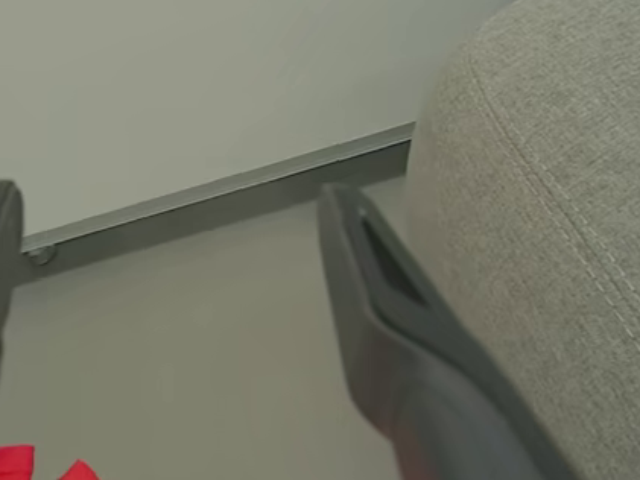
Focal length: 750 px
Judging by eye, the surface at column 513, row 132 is 0.341 m from the camera.
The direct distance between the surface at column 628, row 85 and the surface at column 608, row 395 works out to 0.123 m.
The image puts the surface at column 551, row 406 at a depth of 0.291 m.
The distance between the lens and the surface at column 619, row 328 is 0.273 m.
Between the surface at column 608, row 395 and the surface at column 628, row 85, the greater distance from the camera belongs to the surface at column 628, row 85.
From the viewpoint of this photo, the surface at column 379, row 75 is 0.702 m away.
